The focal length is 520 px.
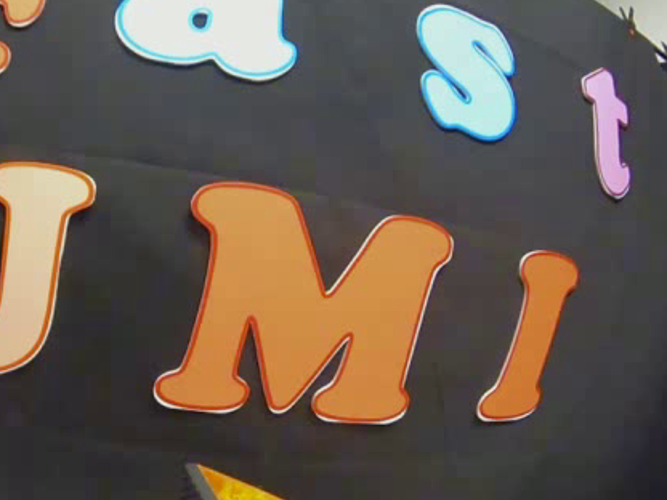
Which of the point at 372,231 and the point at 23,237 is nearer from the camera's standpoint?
the point at 23,237

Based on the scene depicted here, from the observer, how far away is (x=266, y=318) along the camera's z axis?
1.963 ft

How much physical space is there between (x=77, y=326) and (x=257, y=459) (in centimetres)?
29.8

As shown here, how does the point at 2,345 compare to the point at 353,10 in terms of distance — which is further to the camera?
the point at 353,10

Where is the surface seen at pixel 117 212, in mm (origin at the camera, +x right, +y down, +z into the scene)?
(-244, -50, 545)

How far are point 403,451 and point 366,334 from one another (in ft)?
0.670

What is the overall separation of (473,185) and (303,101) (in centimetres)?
26.8

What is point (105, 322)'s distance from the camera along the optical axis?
539 millimetres

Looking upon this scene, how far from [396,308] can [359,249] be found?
0.098 metres

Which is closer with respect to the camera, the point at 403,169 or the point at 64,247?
the point at 64,247

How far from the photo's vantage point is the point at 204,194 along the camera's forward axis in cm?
57.5

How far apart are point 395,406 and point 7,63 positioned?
2.324ft

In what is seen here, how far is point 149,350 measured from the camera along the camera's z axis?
1.822ft

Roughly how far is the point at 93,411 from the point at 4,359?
0.132m

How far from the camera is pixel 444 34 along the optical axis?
0.710m

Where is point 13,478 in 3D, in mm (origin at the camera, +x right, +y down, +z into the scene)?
(-366, 341, 497)

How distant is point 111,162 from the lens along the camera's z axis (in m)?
0.545

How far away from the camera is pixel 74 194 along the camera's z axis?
1.721ft

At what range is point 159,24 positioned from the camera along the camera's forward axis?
573mm

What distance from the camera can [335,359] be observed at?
63.2 cm

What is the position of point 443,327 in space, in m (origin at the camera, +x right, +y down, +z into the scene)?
(0.156, 0.111, 0.684)
